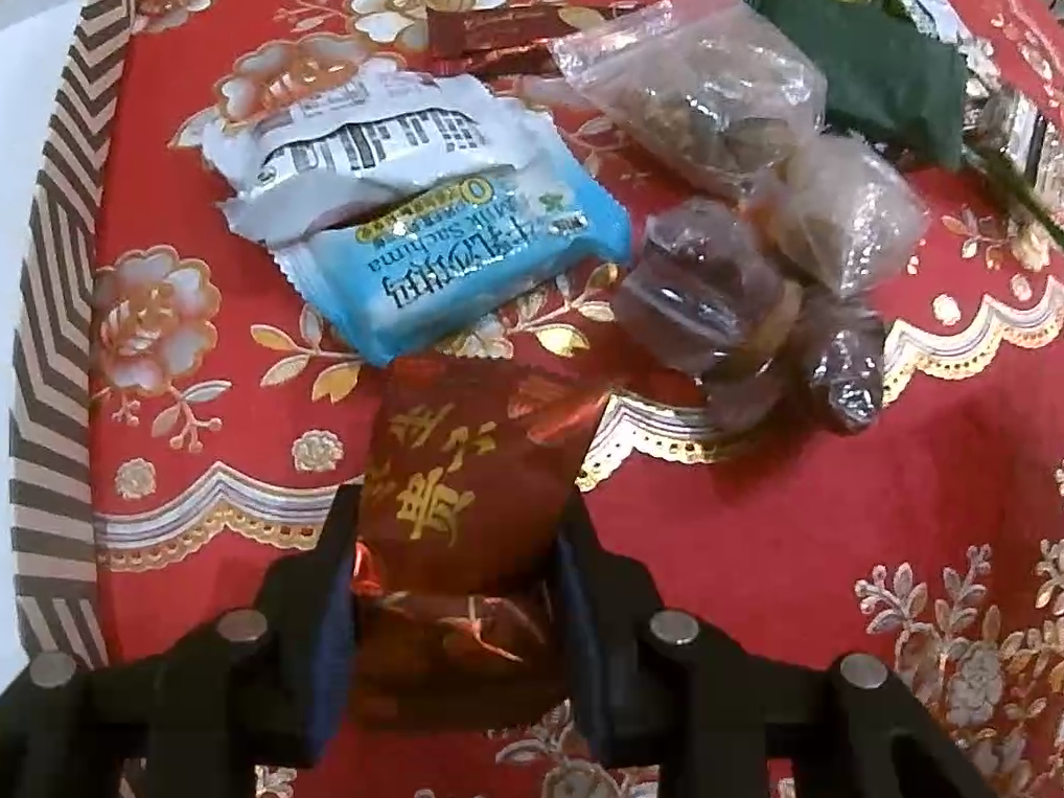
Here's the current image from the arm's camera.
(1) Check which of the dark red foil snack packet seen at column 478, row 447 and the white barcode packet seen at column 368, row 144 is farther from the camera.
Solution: the white barcode packet
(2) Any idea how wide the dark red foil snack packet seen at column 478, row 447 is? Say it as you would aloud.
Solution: three centimetres
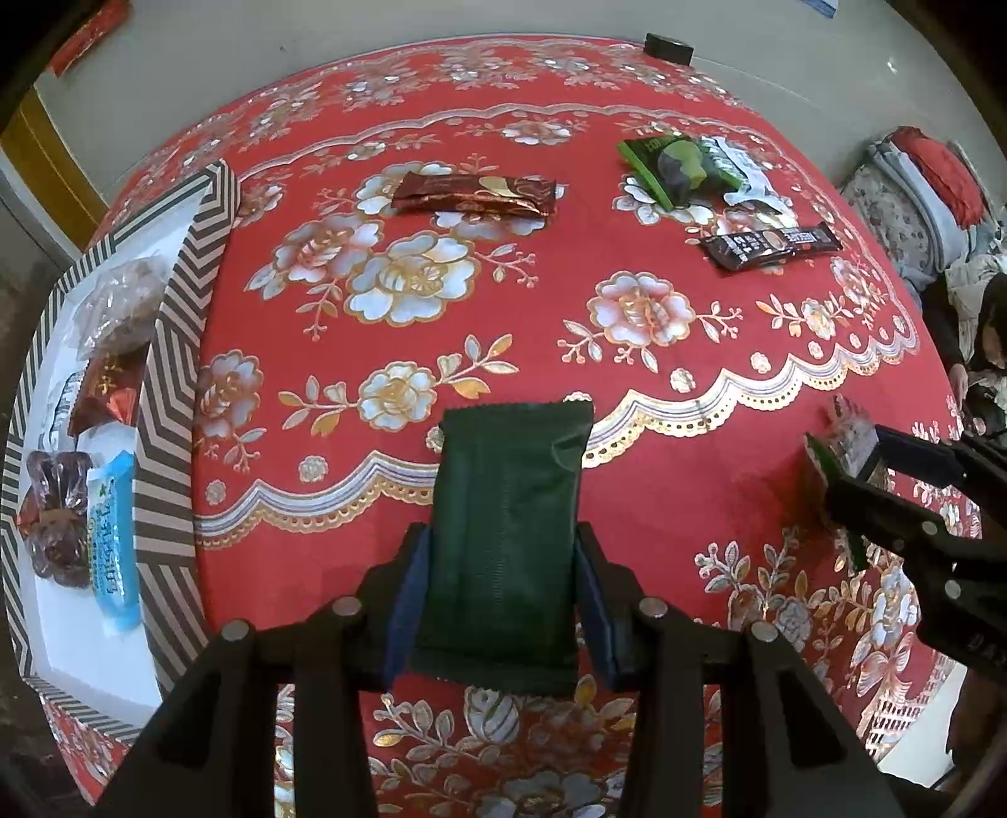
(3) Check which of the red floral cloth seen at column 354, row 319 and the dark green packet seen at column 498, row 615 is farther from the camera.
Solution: the red floral cloth
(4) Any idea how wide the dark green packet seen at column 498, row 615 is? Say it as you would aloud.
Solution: four centimetres
